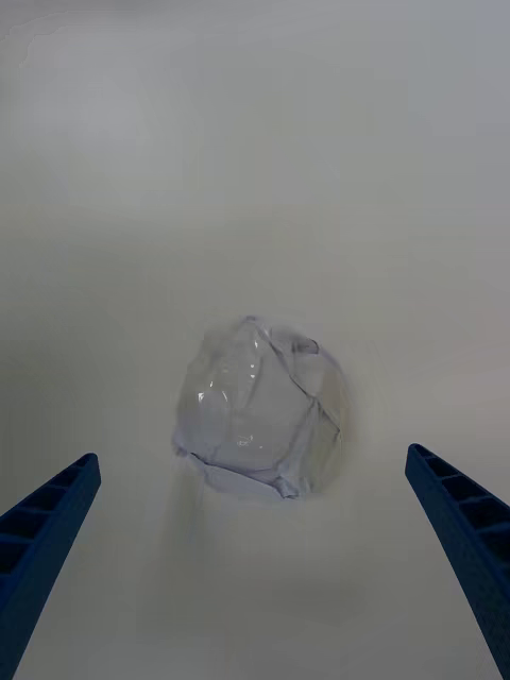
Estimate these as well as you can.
The spot at pixel (203, 74) lies at roughly 28.6 centimetres from the camera.
The straight-line distance between the spot at pixel (386, 213) and the spot at pixel (377, 133) is 6.0 centimetres.
From the viewpoint of this photo, the spot at pixel (377, 133) is 26.8 centimetres away.
Comparing how far the spot at pixel (320, 661) and the spot at pixel (241, 434) are from the camera, the farther is the spot at pixel (320, 661).
Measured from the camera, the spot at pixel (386, 213) is 25.1 centimetres away.
The spot at pixel (278, 222) sits 25.0 centimetres from the camera.
The z-distance from the camera to the spot at pixel (264, 217) is 25.2 centimetres.
